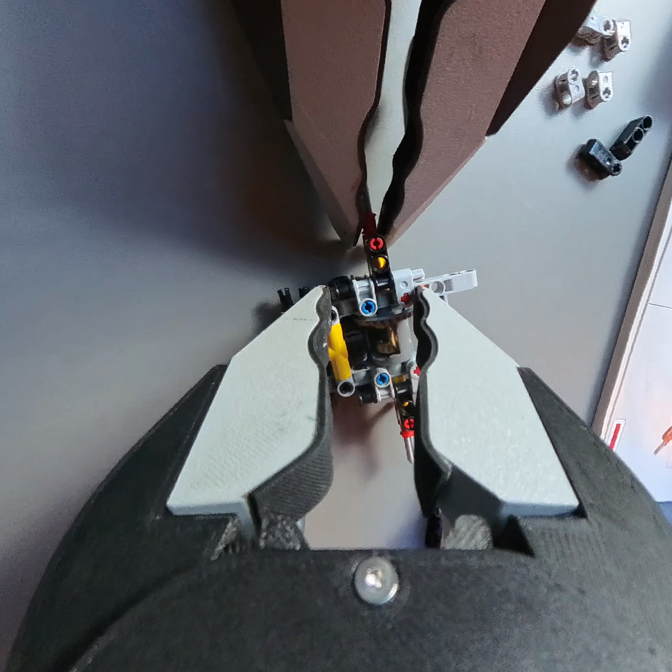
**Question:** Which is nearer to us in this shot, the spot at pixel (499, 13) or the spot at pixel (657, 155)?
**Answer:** The spot at pixel (499, 13).

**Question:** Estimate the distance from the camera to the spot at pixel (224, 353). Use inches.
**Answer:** 6.7 in.

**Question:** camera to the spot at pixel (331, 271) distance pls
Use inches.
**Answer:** 6.6 in.

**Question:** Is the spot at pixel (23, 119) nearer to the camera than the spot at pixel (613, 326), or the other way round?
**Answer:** The spot at pixel (23, 119).

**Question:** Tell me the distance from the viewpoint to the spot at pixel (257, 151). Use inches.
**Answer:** 6.0 in.

